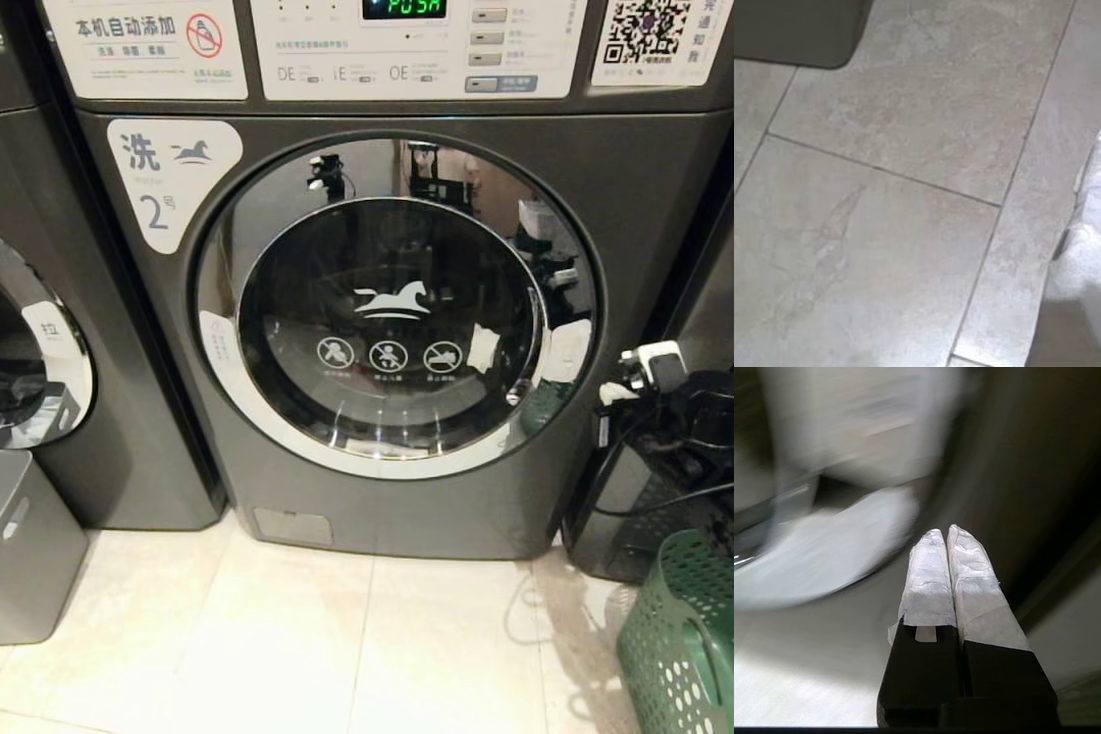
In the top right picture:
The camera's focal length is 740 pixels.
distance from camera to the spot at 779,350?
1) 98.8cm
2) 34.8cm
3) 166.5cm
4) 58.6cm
1) 98.8cm
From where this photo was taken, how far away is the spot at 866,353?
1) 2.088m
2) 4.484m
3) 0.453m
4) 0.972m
4) 0.972m
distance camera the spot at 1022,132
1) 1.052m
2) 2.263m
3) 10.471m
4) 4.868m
1) 1.052m
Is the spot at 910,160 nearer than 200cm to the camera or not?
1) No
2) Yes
2) Yes
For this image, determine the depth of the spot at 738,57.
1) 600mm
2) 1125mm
2) 1125mm
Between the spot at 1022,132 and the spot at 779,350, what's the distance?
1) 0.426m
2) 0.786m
1) 0.426m
